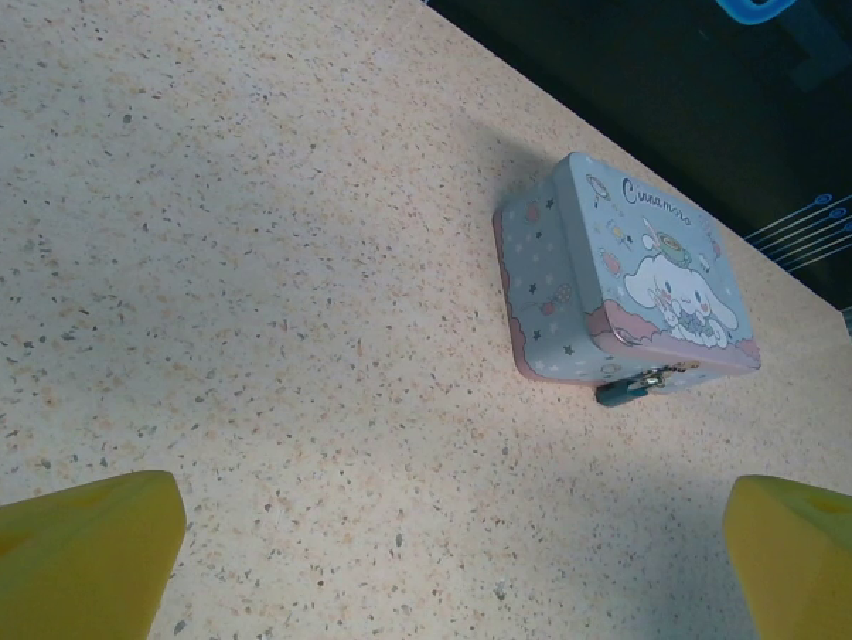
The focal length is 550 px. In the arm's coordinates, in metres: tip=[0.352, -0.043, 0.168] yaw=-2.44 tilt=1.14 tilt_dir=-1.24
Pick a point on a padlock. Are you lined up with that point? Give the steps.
Padlock: at (631, 385)
Where the gripper would land if it went straight down: (193, 565)
Offset right in the picture ≈ 0.241 m
Offset up in the picture ≈ 0.120 m
Picture right, in the arm's axes = (cos(yaw), sin(yaw)) = (cos(-2.44), sin(-2.44)) = (-0.764, -0.645)
Picture up, in the arm's axes = (-sin(yaw), cos(yaw)) = (0.645, -0.764)
Move = offset right * picture right + offset up * picture up = 0.241 * (-0.764, -0.645) + 0.120 * (0.645, -0.764) = (-0.107, -0.247) m
New position = tip + move = (0.352, -0.043) + (-0.107, -0.247) = (0.245, -0.290) m
Length of the move = sqrt((-0.107)^2 + (-0.247)^2) = 0.269 m
Lined up (within 0.02 m)? 0.269 >= 0.02, so no
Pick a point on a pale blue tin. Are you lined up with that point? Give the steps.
Pale blue tin: at (629, 279)
Where the gripper would land if it went straight down: (193, 565)
Offset right in the picture ≈ 0.186 m
Offset up in the picture ≈ 0.157 m
Picture right, in the arm's axes = (cos(yaw), sin(yaw)) = (cos(-2.44), sin(-2.44)) = (-0.764, -0.645)
Picture up, in the arm's axes = (-sin(yaw), cos(yaw)) = (0.645, -0.764)
Move = offset right * picture right + offset up * picture up = 0.186 * (-0.764, -0.645) + 0.157 * (0.645, -0.764) = (-0.041, -0.240) m
New position = tip + move = (0.352, -0.043) + (-0.041, -0.240) = (0.311, -0.283) m
Length of the move = sqrt((-0.041)^2 + (-0.240)^2) = 0.243 m
Lined up (within 0.02 m)? 0.243 >= 0.02, so no
